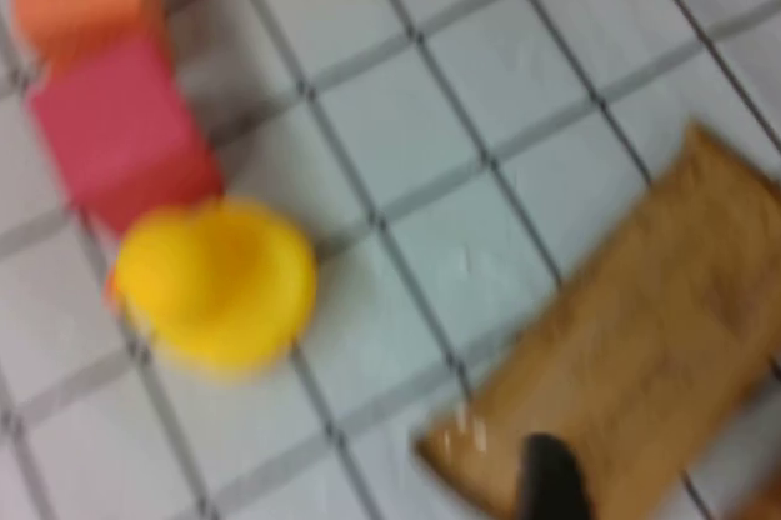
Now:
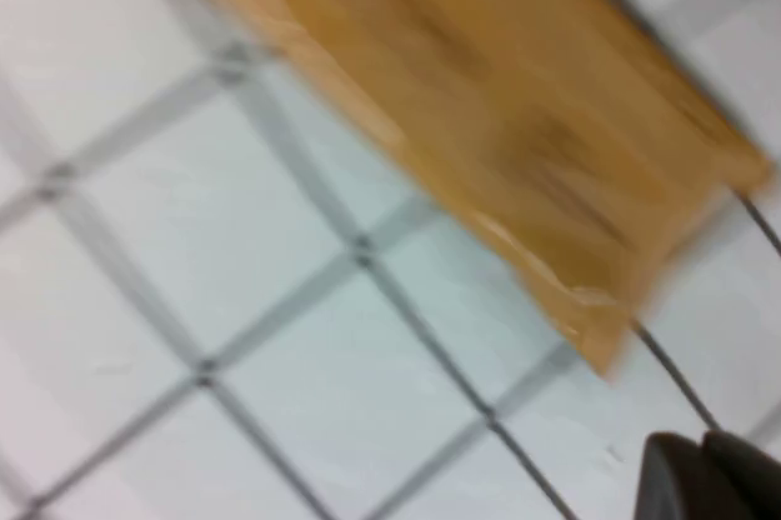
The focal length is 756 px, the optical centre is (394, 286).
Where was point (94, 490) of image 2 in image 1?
out of view
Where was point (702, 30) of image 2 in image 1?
out of view
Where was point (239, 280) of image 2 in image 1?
out of view
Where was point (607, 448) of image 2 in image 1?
out of view
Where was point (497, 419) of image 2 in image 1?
out of view
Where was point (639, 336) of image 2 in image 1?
out of view
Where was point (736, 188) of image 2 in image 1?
out of view
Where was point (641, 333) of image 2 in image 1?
out of view
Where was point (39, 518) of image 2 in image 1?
out of view
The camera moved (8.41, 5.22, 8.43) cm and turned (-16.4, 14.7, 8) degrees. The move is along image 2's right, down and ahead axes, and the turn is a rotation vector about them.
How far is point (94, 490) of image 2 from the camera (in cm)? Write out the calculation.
Same point in image 1: out of view, so can't triangulate
Depth by eye ≈ 15.5 cm
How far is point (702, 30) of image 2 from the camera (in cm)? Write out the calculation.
Same point in image 1: out of view, so can't triangulate
Depth by eye ≈ 18.7 cm
